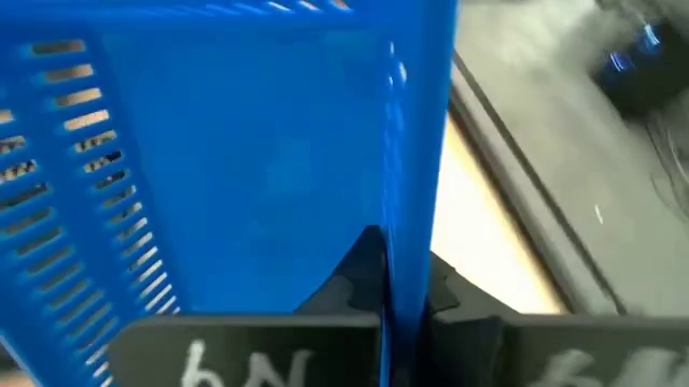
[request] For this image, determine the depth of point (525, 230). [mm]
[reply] Point (525, 230) sits about 422 millimetres away.
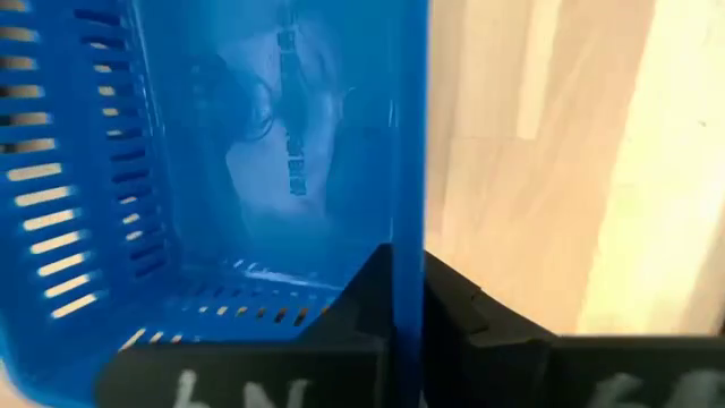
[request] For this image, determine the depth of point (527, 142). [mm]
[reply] Point (527, 142) sits about 195 millimetres away.
